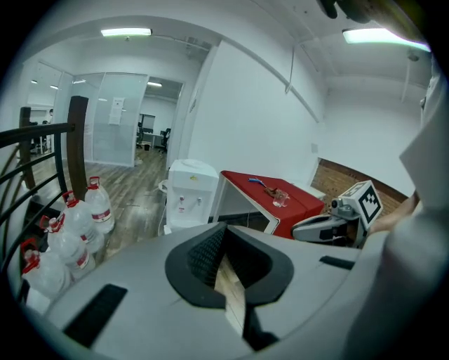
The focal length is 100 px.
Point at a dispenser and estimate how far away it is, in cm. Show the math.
Location: (188, 193)
Edge pixels: (167, 194), (215, 194)
Apparent span = 215 − 167 = 48 px
Physical span ≈ 29.4 cm
Distance from the camera = focal length × physical span ÷ apparent span = 100 × 29.4 ÷ 48 = 61.2 cm
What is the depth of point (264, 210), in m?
0.603
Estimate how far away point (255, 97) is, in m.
0.976
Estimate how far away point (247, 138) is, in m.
1.125
